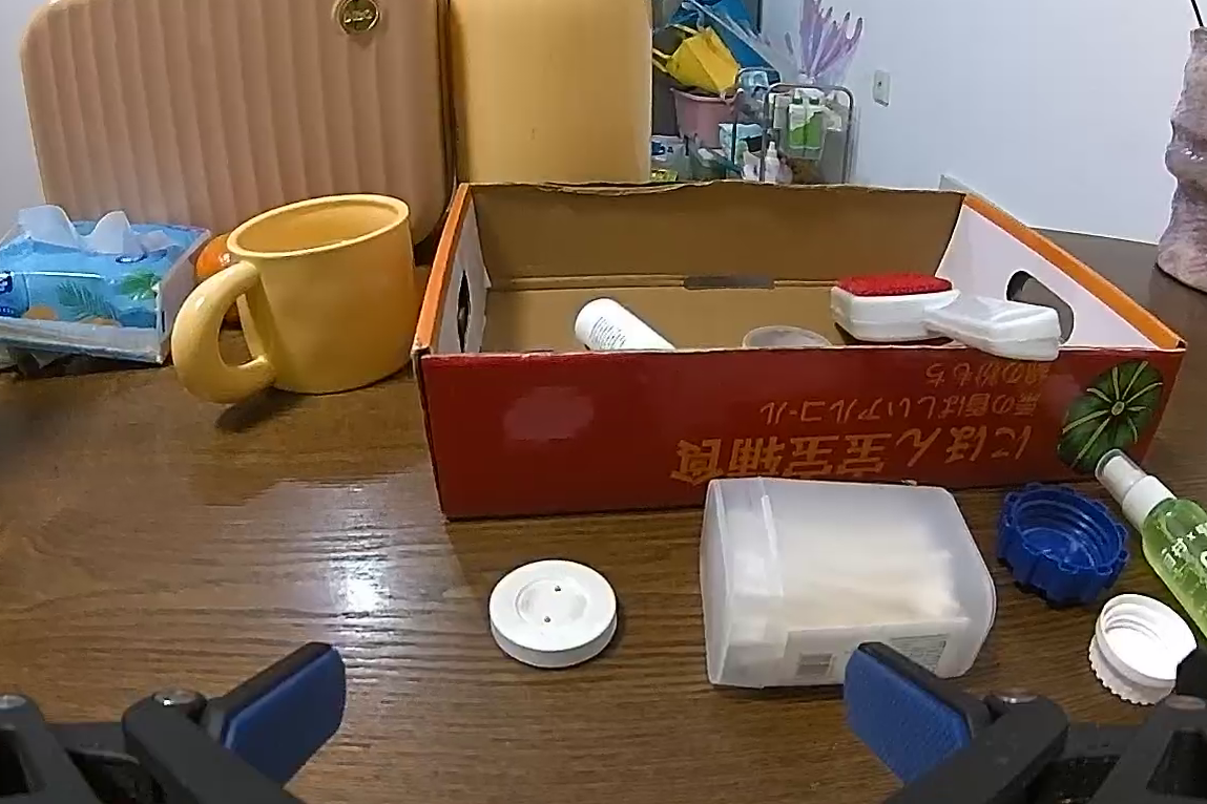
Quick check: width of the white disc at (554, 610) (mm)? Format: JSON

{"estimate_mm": 41}

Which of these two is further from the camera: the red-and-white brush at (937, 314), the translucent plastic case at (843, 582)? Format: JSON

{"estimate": "red-and-white brush"}

